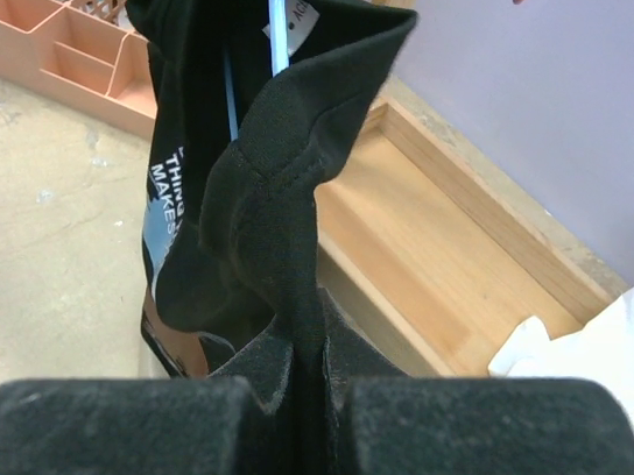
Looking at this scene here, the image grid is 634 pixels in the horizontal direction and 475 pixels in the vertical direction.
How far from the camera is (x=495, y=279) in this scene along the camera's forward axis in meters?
0.546

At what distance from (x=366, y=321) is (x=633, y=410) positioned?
0.260m

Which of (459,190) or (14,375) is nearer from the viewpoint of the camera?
(14,375)

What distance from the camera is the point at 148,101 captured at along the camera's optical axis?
0.550 meters

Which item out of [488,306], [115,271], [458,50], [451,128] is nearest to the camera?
[115,271]

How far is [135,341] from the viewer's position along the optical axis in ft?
1.384

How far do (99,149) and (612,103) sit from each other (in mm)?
592

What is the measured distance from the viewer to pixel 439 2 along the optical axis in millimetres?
623

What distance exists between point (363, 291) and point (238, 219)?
335mm

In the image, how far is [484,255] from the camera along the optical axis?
0.561 m

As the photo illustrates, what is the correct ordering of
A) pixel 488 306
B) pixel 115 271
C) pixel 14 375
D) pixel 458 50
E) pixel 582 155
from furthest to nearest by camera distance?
1. pixel 458 50
2. pixel 582 155
3. pixel 488 306
4. pixel 115 271
5. pixel 14 375

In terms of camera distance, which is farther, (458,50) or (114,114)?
(458,50)

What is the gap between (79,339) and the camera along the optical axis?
41.2 centimetres

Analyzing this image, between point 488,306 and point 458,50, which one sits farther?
point 458,50

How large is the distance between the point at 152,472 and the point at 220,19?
0.556 feet

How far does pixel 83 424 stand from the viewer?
0.104 feet

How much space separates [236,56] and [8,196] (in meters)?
0.418

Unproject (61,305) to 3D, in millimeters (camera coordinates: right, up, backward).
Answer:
(-242, -64, -425)

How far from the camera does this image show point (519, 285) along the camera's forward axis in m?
0.548

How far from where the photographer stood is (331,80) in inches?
4.47

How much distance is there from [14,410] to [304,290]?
86 mm

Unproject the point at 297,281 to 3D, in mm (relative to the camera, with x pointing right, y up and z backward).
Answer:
(-5, -11, -117)

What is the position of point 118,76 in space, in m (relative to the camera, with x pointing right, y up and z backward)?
(-0.229, 0.186, -0.524)
